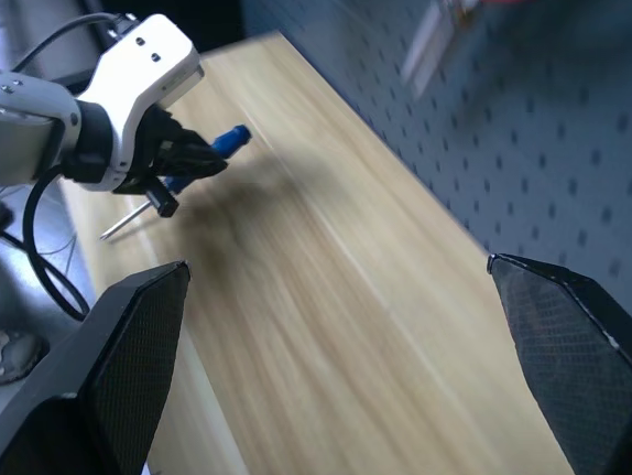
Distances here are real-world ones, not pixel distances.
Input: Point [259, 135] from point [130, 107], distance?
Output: 18.1 centimeters
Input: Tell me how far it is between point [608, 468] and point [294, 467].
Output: 23.1 centimeters
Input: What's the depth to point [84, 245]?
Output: 35.9 centimeters
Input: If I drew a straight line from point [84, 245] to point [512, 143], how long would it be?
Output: 33.8 centimeters
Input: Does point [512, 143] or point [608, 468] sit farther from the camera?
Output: point [512, 143]
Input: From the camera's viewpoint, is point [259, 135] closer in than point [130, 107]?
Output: no
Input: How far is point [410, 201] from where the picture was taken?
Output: 38.4 centimeters
